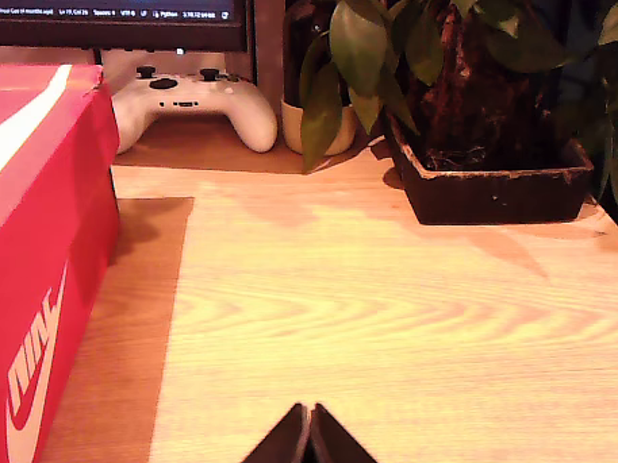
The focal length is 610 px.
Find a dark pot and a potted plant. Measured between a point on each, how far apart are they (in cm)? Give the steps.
Dark pot: pixel (511, 195), depth ≈ 42.9 cm
Potted plant: pixel (448, 46), depth ≈ 42.5 cm
Offset across the image ≈ 11.1 cm
Depth offset = 42.9 - 42.5 = 0.4 cm
Total distance = sqrt(offset across the image^2 + depth offset^2) = sqrt(11.1^2 + 0.4^2) = 11.1 cm
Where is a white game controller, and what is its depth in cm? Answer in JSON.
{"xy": [150, 96], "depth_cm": 54.5}
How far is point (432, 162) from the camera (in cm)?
47.7
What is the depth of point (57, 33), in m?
0.42
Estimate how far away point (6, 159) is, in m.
0.27
